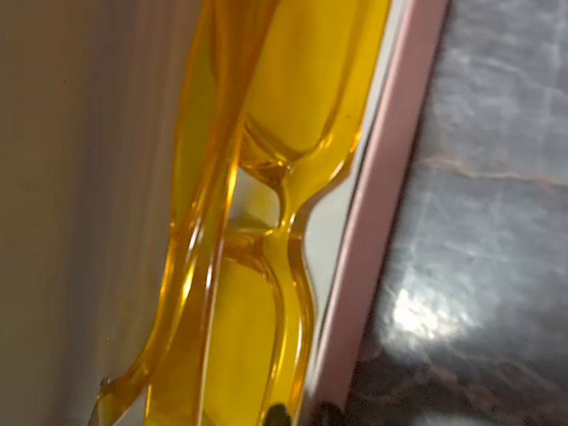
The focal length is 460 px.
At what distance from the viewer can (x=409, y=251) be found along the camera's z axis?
0.307 feet

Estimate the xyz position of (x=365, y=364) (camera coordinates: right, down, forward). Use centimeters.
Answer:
(1.8, 3.0, 10.3)

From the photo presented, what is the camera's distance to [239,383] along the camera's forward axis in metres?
0.119

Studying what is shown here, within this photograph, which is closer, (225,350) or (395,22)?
(395,22)

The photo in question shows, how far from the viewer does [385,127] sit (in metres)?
0.086

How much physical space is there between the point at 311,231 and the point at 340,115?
2.5 centimetres

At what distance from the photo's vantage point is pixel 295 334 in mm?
108

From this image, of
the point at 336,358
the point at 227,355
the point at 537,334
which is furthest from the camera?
the point at 227,355

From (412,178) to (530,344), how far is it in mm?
34

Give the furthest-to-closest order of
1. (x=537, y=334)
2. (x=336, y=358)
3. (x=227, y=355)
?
(x=227, y=355) > (x=336, y=358) > (x=537, y=334)

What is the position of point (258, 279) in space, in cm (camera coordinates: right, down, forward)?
(-0.6, 1.4, 11.3)

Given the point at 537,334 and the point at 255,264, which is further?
the point at 255,264

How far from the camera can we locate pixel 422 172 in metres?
0.090

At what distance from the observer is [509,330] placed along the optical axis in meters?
0.082

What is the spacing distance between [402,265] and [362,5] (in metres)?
0.050

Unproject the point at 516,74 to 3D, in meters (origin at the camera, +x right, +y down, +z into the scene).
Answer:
(0.041, -0.023, 0.077)

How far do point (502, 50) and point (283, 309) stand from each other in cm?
6.9

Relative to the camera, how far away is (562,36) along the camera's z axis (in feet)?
0.236

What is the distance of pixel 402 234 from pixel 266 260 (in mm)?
34

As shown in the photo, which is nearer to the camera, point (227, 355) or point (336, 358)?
point (336, 358)

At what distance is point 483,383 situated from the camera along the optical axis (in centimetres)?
8.6

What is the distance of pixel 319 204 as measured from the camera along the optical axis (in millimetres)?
103

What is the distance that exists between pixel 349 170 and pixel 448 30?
32mm
